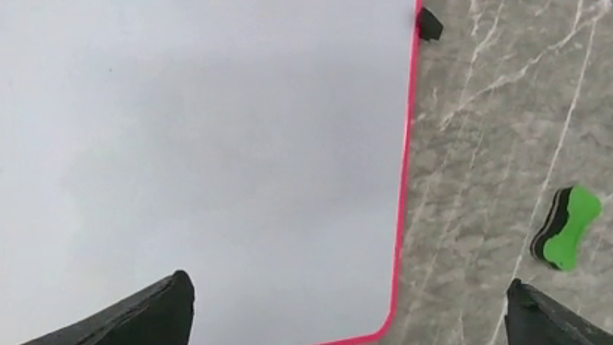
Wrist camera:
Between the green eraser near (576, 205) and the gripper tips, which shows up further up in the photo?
The green eraser near (576, 205)
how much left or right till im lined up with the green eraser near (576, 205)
Right 18.3 cm
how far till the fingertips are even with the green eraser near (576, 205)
25.8 cm
